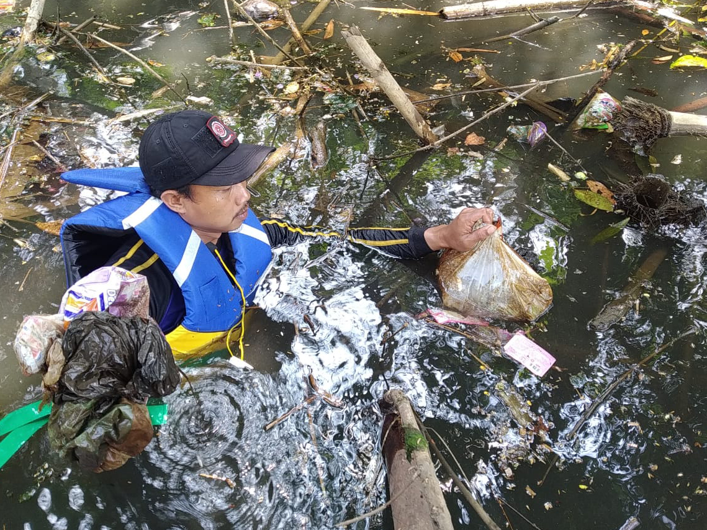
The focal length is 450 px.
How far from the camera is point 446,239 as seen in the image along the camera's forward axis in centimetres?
316

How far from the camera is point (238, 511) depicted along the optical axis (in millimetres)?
2429

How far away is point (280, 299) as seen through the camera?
342 centimetres

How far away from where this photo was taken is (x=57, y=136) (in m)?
4.92

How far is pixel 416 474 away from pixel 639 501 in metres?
1.25

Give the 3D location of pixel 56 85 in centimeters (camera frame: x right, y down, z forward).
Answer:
(-378, -229, 576)

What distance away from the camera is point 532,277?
3.05 metres

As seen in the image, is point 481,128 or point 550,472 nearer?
point 550,472

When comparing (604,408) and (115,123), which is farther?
(115,123)

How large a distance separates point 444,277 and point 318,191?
158 centimetres

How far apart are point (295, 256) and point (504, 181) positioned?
2.05 meters

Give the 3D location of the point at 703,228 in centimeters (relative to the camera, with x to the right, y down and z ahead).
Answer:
(277, -29, 362)

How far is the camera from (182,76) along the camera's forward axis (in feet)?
19.2

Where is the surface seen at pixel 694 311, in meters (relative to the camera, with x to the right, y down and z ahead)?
(2.35, 0.32, 3.15)

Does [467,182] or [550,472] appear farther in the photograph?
[467,182]

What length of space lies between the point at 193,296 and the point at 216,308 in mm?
227

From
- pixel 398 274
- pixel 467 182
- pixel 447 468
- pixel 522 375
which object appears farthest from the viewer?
pixel 467 182

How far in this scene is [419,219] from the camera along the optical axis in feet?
12.9

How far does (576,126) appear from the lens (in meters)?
4.72

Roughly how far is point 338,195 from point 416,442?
2477 millimetres

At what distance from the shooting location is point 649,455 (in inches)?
99.8

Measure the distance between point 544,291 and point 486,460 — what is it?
120cm

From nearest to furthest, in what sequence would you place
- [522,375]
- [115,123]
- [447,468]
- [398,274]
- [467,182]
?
1. [447,468]
2. [522,375]
3. [398,274]
4. [467,182]
5. [115,123]
